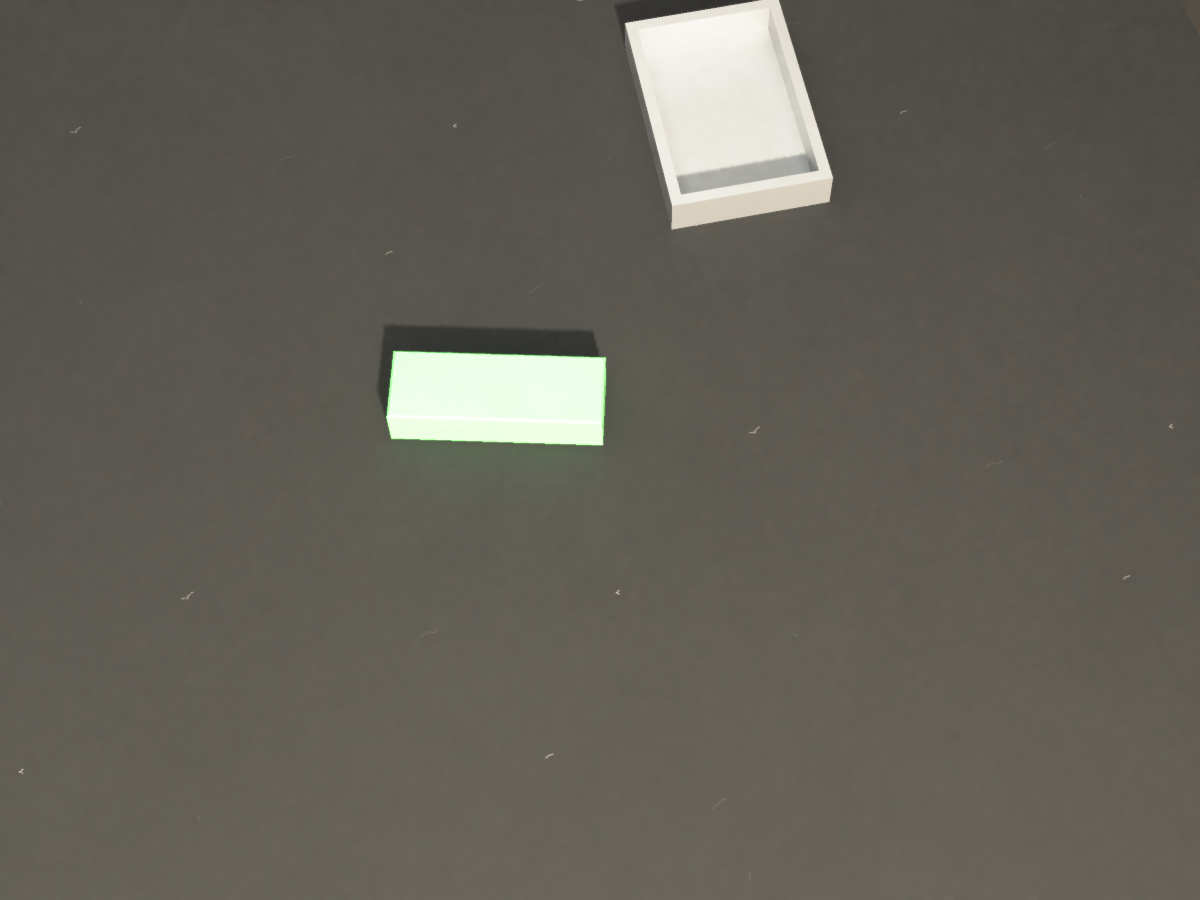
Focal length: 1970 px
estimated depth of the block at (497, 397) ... 74 centimeters.
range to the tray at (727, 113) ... 81 centimeters.
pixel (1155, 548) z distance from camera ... 73 centimeters.
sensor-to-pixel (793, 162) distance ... 80 centimeters.
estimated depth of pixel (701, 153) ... 81 centimeters.
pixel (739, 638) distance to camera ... 71 centimeters.
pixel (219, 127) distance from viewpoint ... 82 centimeters.
